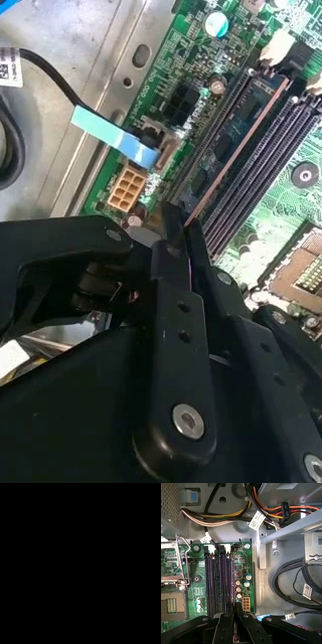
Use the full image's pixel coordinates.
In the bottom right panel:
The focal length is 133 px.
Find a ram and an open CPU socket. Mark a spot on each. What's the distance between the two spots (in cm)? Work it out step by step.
Ram: at (233, 583), depth ≈ 17.9 cm
Open CPU socket: at (170, 605), depth ≈ 18.6 cm
Offset in the image plane ≈ 9.4 cm
Depth offset = 18.6 − 17.9 = 0.7 cm
Distance = √(offset in the image plane² + depth offset²) = √(9.4² + 0.7²) = 9.4 cm
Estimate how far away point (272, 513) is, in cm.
16.6
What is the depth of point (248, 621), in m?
0.105
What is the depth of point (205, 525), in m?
0.181
